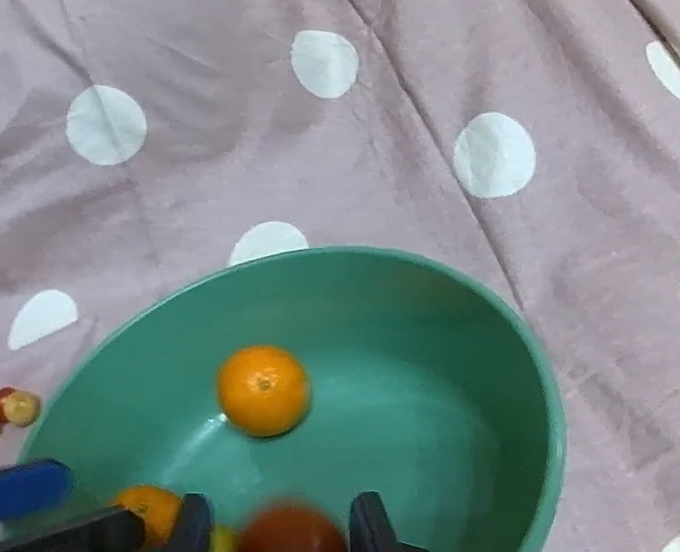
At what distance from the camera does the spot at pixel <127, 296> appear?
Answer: 39.8cm
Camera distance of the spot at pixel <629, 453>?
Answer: 21.2cm
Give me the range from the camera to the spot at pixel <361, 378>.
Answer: 25.1cm
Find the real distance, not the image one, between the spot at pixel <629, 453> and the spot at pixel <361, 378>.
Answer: 14.6cm
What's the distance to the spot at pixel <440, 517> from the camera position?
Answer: 19.0cm
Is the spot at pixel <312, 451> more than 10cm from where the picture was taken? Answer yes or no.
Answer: yes
